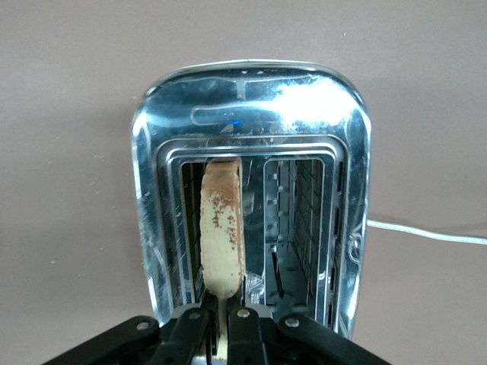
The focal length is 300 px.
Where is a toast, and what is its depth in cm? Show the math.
Pixel: (222, 228)
Edges: (201, 260), (243, 259)
Span in the image = sqrt((243 - 201)^2 + (260 - 259)^2) = 42 px
Physical span ≈ 2.1 cm
Depth = focal length * physical span / span in the image = 300 * 2.1 / 42 = 15.0 cm
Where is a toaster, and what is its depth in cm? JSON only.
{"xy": [250, 99], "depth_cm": 16.8}
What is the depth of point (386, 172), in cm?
36.7
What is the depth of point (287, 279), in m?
0.289
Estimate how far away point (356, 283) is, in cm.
20.8
